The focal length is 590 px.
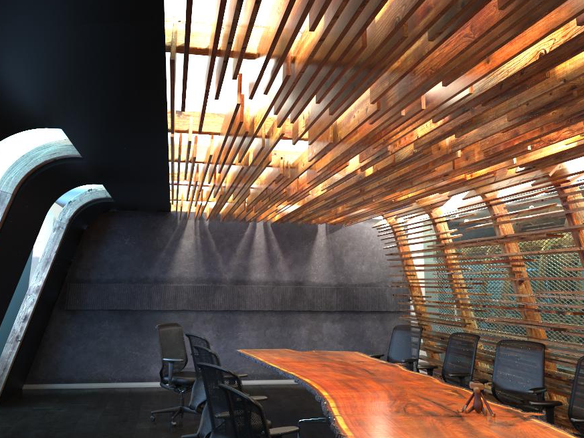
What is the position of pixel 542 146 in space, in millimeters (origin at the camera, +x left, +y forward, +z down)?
(-2047, 4722, -585)

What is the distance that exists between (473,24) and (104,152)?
13.8ft

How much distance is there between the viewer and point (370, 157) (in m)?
5.38

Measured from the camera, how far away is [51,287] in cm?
979

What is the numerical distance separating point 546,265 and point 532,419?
12.3 ft

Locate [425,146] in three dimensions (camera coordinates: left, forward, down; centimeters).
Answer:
(-111, 484, -60)

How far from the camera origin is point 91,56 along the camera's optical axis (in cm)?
326

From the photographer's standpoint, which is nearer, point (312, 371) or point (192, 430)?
point (312, 371)

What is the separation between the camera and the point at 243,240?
1146 centimetres

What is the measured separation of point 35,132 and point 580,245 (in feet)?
20.6

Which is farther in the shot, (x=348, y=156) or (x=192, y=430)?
(x=192, y=430)

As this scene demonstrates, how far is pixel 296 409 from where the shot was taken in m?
9.12

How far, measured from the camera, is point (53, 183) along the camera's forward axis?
696cm

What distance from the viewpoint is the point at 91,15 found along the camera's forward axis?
8.97 ft

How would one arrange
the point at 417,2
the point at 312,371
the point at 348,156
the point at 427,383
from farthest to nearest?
the point at 312,371 → the point at 427,383 → the point at 348,156 → the point at 417,2

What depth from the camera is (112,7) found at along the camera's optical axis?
265 centimetres

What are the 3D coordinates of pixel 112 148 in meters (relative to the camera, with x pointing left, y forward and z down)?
(1.72, 5.60, -0.68)

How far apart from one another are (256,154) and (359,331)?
719 cm

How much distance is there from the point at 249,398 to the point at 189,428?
16.5ft

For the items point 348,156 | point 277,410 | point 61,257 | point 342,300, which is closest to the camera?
point 348,156

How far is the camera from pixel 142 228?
36.5 ft

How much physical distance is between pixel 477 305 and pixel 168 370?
412 cm

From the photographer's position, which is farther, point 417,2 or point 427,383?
point 427,383
